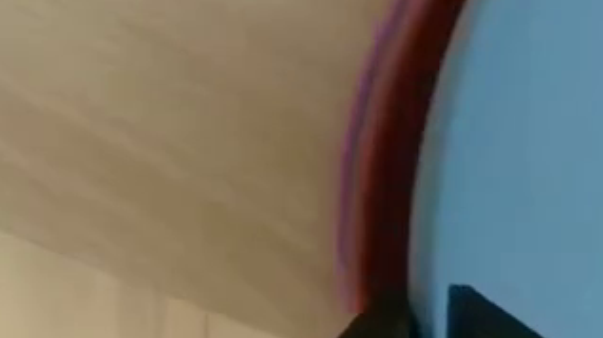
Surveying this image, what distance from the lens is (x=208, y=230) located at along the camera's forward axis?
0.162m

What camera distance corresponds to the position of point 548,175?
0.131 metres

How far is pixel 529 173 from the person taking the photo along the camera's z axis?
0.420 ft

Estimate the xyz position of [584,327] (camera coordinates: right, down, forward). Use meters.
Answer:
(0.070, 0.039, 0.143)

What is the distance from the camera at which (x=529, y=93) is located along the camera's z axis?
0.405 ft

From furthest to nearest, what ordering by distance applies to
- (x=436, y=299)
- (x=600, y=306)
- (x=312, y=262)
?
(x=312, y=262) > (x=600, y=306) > (x=436, y=299)

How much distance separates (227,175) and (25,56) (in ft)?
0.173

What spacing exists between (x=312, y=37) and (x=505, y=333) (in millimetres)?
97

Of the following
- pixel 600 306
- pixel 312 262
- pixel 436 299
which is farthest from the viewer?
pixel 312 262

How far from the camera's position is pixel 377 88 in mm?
160

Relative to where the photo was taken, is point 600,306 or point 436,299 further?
point 600,306

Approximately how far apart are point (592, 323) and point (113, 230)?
12.2 cm

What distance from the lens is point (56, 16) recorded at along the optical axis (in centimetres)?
14.9

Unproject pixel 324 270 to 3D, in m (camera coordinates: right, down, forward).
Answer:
(0.007, 0.028, 0.168)

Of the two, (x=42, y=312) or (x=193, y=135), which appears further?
(x=42, y=312)

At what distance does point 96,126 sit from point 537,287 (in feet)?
0.364

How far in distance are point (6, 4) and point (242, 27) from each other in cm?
5.2

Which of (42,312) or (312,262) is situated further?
(42,312)

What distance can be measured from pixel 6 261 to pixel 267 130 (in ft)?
0.331

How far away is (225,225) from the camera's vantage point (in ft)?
0.533

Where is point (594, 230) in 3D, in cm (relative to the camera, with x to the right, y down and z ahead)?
(7.1, 1.5, 14.0)

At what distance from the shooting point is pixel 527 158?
12.7 centimetres

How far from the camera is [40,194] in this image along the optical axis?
156mm
